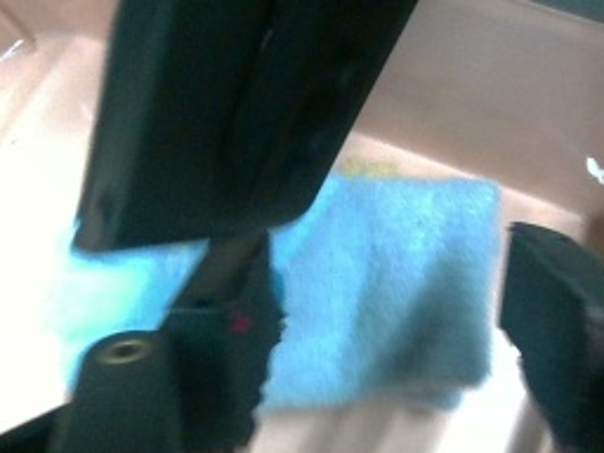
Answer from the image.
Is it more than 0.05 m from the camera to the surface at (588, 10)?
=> Yes
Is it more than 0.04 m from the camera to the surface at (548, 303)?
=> Yes
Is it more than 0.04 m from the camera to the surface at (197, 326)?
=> Yes
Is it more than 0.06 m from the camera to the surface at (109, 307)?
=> Yes
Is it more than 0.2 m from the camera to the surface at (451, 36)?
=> No
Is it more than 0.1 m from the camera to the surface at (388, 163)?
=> Yes
